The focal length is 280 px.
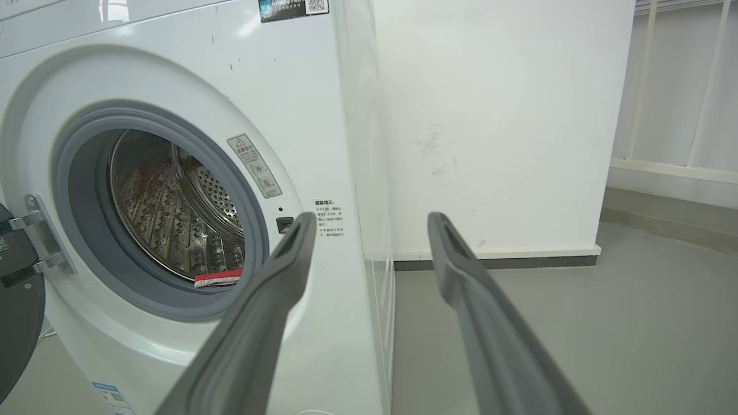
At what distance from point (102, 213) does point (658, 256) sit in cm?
156.3

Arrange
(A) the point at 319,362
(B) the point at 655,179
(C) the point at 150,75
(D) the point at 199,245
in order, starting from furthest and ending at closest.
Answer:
(B) the point at 655,179
(D) the point at 199,245
(A) the point at 319,362
(C) the point at 150,75

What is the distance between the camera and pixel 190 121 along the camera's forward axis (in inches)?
13.06

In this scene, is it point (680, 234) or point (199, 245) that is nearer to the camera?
point (199, 245)

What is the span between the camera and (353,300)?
37.5 cm

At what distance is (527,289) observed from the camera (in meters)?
0.90

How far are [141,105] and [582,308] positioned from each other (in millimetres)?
1083

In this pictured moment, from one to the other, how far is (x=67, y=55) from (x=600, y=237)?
5.090 feet

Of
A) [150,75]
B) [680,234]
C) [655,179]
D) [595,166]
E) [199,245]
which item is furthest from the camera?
[655,179]

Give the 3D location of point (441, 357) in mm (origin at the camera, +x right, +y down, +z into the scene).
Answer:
(189, 383, 708)

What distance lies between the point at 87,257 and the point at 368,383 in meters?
0.49

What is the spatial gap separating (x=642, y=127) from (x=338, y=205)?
58.84 inches

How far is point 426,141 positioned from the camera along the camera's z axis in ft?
2.97

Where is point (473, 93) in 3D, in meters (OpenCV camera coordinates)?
(0.317, -0.332, 0.832)

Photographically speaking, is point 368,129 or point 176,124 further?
point 368,129

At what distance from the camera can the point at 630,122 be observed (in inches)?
45.73

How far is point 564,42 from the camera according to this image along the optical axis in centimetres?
74.6

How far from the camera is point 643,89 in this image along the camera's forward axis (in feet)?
3.62

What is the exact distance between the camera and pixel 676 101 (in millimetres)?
1053

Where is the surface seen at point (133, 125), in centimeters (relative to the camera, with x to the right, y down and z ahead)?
(-28.6, -9.9, 34.0)

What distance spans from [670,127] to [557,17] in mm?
835

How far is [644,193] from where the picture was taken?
48.07 inches

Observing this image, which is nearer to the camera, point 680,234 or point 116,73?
point 116,73
